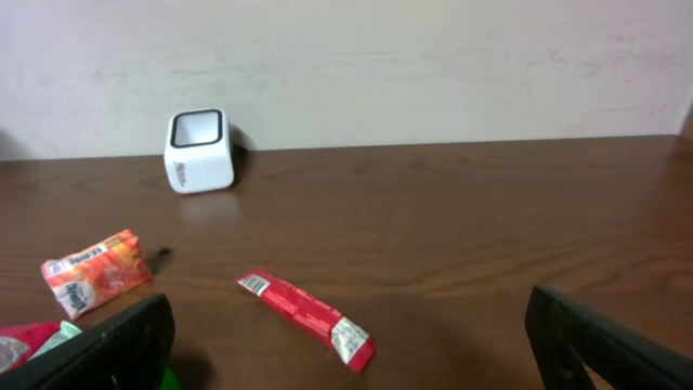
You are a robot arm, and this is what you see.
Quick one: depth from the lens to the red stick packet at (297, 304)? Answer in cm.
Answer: 29.1
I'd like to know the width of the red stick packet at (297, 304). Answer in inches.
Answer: 1.0
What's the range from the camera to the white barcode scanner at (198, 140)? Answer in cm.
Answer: 50.0
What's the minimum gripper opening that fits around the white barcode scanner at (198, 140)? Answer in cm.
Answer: 8.7
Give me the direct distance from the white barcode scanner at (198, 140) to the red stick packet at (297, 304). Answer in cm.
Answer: 31.6
